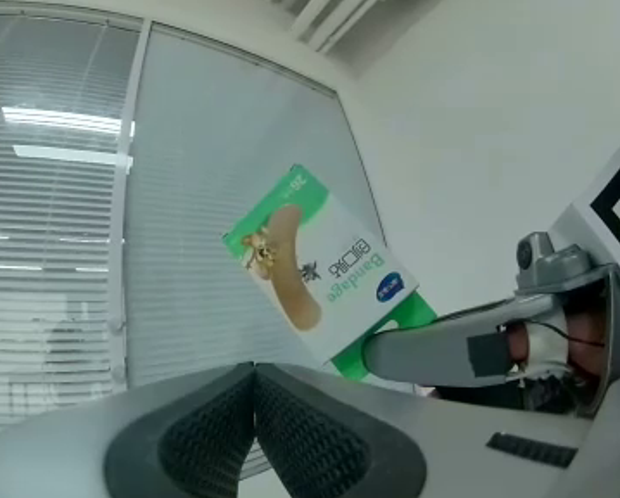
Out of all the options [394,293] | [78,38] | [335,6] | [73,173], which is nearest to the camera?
[394,293]

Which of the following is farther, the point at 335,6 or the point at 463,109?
the point at 335,6

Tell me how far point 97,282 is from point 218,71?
3.204 feet

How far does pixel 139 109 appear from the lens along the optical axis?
0.660m

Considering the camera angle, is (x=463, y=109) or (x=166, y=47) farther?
(x=463, y=109)

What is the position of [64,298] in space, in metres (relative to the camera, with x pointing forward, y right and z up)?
(0.413, -0.533, -0.116)

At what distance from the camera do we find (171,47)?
82.0 cm

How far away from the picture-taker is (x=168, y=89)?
0.752m

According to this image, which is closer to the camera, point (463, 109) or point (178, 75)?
point (178, 75)

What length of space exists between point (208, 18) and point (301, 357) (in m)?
1.657

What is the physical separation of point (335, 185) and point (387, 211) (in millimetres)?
328

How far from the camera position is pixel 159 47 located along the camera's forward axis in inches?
30.72

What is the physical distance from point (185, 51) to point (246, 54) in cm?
34.3

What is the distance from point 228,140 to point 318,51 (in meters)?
1.319

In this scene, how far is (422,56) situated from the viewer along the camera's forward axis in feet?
4.099

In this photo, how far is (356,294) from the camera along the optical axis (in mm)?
161

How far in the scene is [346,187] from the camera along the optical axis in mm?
1206

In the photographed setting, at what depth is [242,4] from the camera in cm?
129.8

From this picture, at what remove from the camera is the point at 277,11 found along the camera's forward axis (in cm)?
153.9

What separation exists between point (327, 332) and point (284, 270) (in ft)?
0.159

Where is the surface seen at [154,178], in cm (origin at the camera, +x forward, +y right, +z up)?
(63.8, -43.5, 20.3)

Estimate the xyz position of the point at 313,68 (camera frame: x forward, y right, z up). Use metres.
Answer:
(1.450, 0.062, 1.123)

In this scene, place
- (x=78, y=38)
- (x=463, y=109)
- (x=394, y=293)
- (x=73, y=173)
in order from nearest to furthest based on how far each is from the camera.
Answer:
(x=394, y=293), (x=73, y=173), (x=78, y=38), (x=463, y=109)
